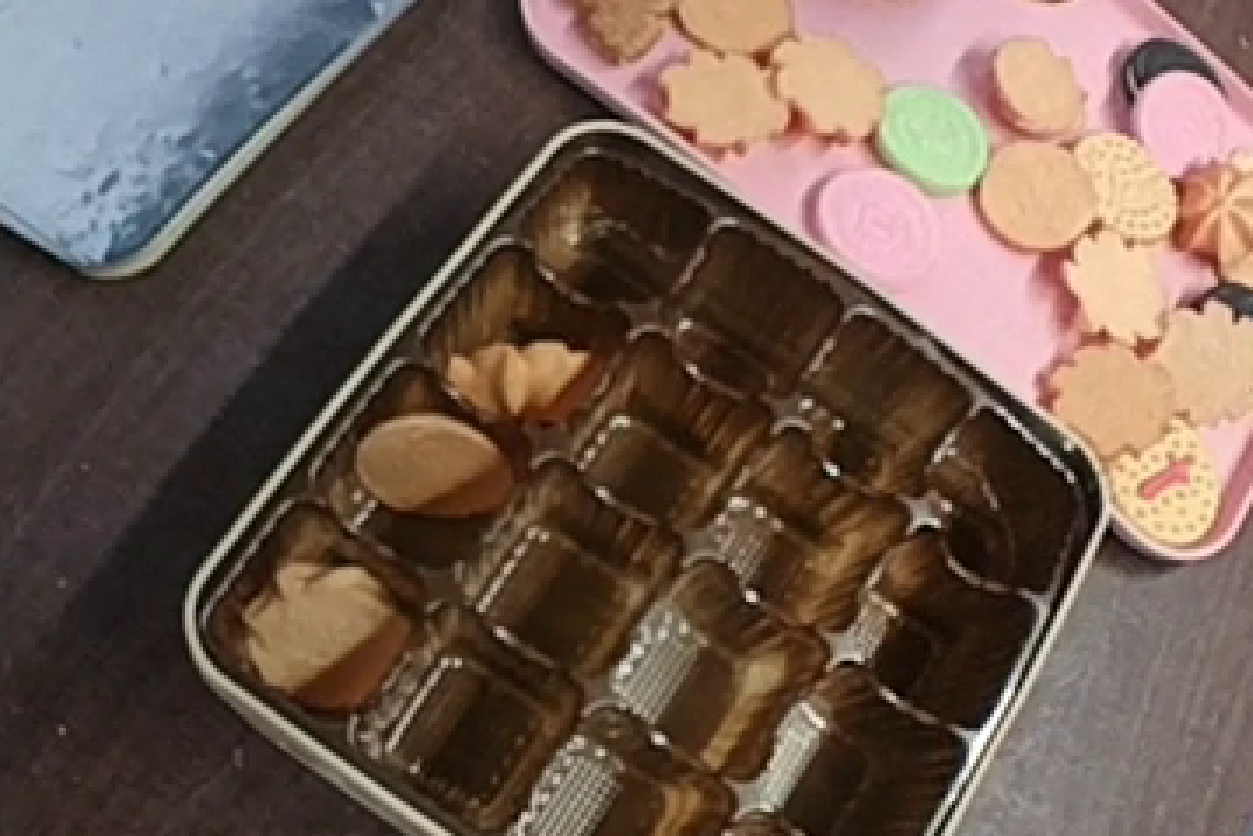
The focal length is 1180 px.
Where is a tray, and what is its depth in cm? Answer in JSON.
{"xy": [701, 694], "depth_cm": 32.0}
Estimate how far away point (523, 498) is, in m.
0.29
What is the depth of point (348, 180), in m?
0.35
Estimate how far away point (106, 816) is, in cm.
29.2
